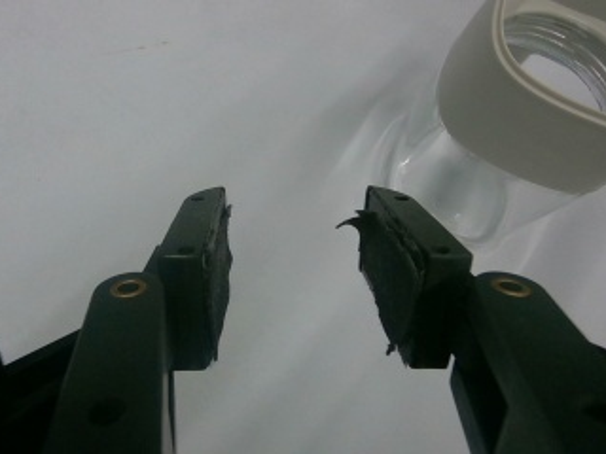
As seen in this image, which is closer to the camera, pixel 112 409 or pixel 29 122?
pixel 112 409

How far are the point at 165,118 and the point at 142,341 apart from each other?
184 mm

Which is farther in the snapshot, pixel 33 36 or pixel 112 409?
pixel 33 36

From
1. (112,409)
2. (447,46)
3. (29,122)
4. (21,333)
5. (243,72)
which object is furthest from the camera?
(447,46)

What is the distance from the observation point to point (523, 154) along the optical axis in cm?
15.5

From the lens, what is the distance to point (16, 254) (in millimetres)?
178

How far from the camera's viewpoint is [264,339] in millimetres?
188

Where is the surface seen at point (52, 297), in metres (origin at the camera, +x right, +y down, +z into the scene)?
(-0.113, 0.032, 0.175)

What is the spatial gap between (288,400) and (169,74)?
7.29 inches

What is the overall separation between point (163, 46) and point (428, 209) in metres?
0.180

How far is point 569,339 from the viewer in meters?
0.065

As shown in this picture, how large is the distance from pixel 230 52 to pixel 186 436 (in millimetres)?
208

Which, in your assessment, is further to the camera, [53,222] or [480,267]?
[480,267]

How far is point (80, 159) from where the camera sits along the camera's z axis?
0.201m

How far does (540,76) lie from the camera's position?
0.944ft

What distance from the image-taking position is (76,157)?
0.660 ft

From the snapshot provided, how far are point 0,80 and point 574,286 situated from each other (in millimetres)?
328

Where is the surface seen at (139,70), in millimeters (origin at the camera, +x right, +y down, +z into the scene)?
(-94, -89, 227)

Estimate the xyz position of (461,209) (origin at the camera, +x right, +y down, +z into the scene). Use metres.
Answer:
(0.085, -0.010, 0.229)

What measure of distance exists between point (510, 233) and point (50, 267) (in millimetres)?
235

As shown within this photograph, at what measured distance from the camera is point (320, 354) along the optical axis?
0.191 m

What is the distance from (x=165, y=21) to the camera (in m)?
0.244

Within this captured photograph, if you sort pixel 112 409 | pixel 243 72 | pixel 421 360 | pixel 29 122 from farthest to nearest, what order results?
pixel 243 72, pixel 29 122, pixel 421 360, pixel 112 409
